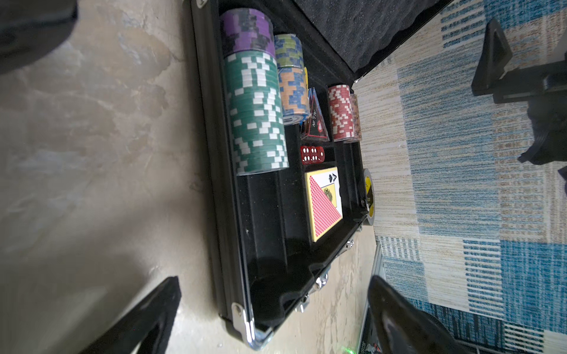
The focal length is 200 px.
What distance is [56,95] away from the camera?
0.078 meters

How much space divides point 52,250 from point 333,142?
10.41 inches

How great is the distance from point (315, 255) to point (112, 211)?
0.157m

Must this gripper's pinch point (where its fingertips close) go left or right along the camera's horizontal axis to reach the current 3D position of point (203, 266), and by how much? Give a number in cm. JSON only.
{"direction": "left", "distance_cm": 4.4}

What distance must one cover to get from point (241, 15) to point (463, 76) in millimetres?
498

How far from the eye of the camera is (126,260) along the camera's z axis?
3.63 inches

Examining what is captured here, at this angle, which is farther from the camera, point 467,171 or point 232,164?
point 467,171

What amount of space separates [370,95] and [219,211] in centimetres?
51.8

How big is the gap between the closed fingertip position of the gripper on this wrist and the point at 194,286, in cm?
5.3

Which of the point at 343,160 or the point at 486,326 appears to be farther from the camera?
the point at 486,326

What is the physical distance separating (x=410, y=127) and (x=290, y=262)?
0.464 meters

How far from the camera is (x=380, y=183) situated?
543 millimetres

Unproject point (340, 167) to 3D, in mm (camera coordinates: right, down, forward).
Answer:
(95, -6, 287)

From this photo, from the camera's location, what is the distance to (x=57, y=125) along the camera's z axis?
0.255 feet

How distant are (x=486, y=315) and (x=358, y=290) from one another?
0.410 meters

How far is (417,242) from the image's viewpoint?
1.753ft

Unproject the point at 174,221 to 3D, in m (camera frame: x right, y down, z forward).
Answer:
(-0.056, 0.026, 0.111)

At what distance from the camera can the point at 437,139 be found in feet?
1.473

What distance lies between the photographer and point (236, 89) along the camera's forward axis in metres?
0.112

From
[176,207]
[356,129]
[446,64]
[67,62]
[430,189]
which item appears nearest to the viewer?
[67,62]

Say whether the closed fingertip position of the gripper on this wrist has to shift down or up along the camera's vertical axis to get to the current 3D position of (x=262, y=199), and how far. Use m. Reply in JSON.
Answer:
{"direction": "up", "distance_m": 0.030}

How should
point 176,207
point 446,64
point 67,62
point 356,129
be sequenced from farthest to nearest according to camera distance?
point 446,64
point 356,129
point 176,207
point 67,62

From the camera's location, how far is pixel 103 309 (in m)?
0.084

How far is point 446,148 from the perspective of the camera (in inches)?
17.49

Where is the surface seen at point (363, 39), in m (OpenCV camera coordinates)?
(0.109, -0.151, 0.241)

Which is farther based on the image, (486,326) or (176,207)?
(486,326)

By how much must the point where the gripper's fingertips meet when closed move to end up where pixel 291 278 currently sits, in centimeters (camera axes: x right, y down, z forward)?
(1.2, 2.5, 5.4)
